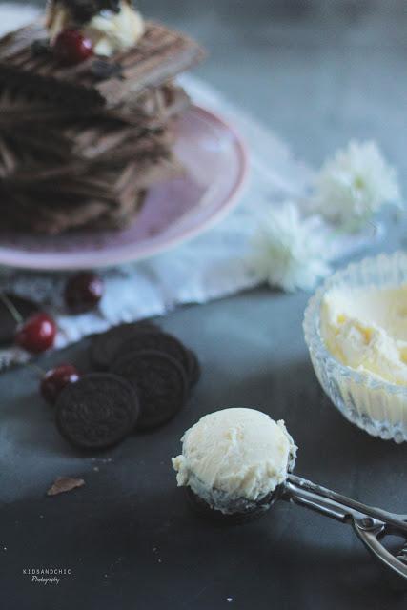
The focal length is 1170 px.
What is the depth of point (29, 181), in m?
0.742
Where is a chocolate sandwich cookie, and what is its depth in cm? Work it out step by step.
Position in the image: (97, 411)
Opposite edges: (57, 426), (136, 395)
Apparent span = √((136 - 57)² + (426 - 395)²) = 85 px
Physical span ≈ 4.6 cm
Depth = focal length × physical span / apparent span = 1170 × 4.6 / 85 = 63.3 cm
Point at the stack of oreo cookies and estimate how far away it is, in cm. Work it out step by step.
Position in the image: (127, 385)
Opposite edges: (62, 435), (182, 345)
Apparent span = √((182 - 62)² + (435 - 345)²) = 150 px
Physical span ≈ 8.3 cm
Depth = focal length × physical span / apparent span = 1170 × 8.3 / 150 = 64.7 cm
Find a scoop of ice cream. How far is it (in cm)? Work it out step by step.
Position in the image: (234, 457)
Opposite edges: (175, 470), (293, 443)
Apparent span = √((293 - 175)² + (470 - 443)²) = 121 px
Physical span ≈ 5.9 cm
Depth = focal length × physical span / apparent span = 1170 × 5.9 / 121 = 57.0 cm
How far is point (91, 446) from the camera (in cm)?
62.4
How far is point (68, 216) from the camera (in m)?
0.744
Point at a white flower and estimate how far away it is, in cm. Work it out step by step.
Position in the image: (289, 250)
Opposite edges: (272, 210), (305, 289)
Apparent span = √((305 - 272)² + (289 - 210)²) = 86 px
Physical span ≈ 5.5 cm
Depth = focal length × physical span / apparent span = 1170 × 5.5 / 86 = 74.8 cm
